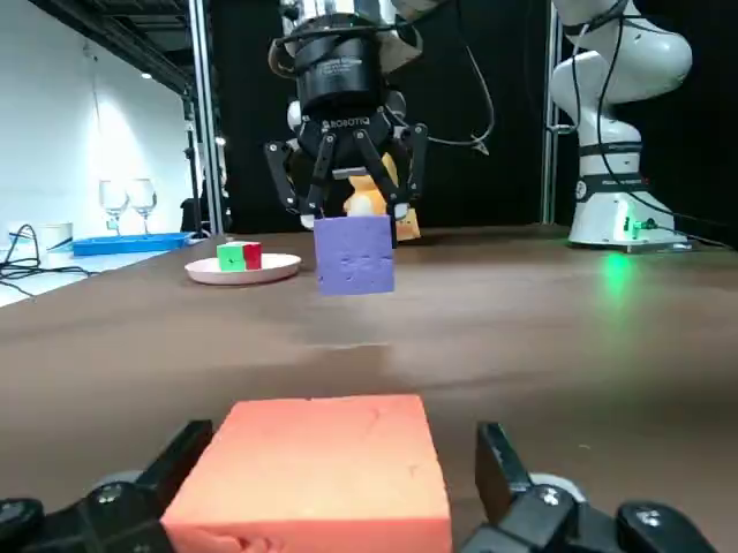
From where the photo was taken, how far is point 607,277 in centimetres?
63.2

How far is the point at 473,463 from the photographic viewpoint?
211 millimetres

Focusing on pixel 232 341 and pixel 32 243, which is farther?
pixel 32 243

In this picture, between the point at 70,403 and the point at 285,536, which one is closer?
the point at 285,536

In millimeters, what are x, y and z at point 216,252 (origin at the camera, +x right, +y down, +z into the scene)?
(-366, -71, 1057)

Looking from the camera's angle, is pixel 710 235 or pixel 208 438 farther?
pixel 710 235

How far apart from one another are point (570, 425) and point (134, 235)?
137.8 centimetres

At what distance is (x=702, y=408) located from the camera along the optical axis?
0.26m

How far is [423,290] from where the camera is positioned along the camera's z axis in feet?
1.90

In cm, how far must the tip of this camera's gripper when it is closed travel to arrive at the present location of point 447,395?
14.1

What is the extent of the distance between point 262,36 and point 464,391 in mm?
1504

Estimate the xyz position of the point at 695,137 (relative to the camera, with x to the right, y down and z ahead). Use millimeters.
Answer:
(632, -283, 863)

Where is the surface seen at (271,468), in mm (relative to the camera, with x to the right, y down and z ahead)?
(-25, 48, 114)

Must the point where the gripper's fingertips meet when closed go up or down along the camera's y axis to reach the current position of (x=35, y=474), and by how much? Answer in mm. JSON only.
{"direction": "down", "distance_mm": 42}

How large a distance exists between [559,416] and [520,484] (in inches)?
6.59

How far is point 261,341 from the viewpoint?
1.309ft

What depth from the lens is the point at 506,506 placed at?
104 millimetres

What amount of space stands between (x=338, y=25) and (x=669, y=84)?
0.74 metres

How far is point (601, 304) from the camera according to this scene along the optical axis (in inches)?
19.12

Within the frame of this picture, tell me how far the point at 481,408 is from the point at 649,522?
181 mm

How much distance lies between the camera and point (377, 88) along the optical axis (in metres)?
0.37

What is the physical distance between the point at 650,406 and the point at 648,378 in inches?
1.73

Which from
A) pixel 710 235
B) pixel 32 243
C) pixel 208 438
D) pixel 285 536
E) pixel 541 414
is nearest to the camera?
pixel 285 536

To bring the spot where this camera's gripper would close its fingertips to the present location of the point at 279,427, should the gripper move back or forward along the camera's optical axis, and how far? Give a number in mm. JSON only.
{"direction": "back", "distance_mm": 23}

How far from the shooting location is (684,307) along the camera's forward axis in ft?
1.52

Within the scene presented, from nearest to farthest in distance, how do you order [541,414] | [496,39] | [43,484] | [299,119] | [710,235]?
[43,484], [541,414], [299,119], [710,235], [496,39]

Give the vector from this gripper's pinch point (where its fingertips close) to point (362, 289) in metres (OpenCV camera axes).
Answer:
(0.002, -0.046, 0.168)
